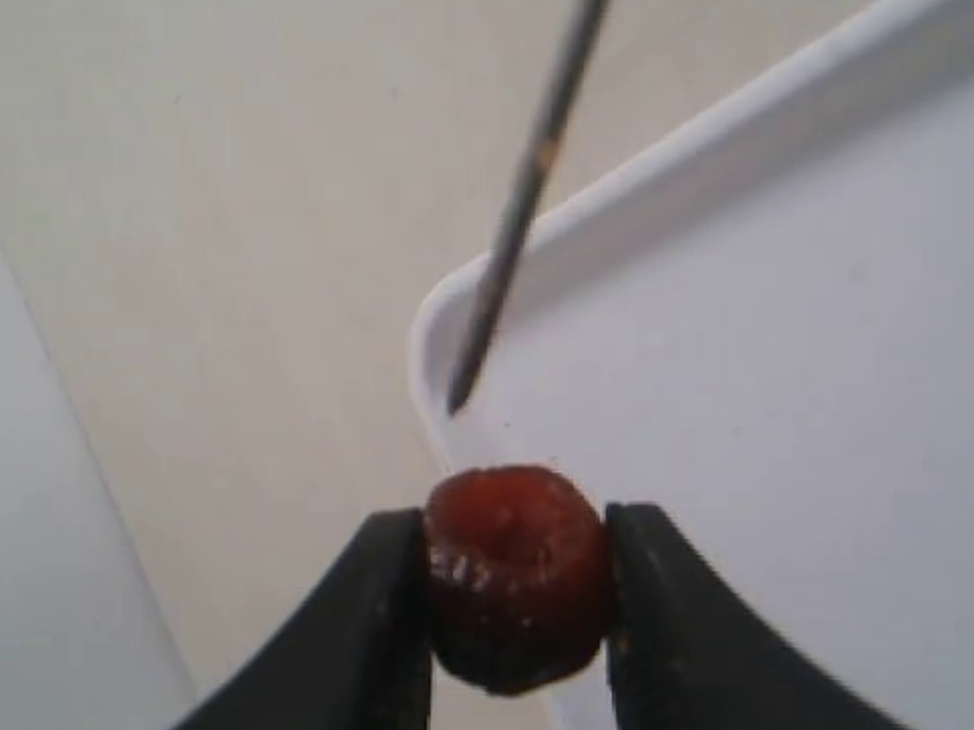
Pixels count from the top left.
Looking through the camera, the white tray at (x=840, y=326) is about 20cm away.
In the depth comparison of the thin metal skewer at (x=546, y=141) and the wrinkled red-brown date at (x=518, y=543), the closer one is the wrinkled red-brown date.
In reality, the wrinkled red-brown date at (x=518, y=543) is 2cm wide.
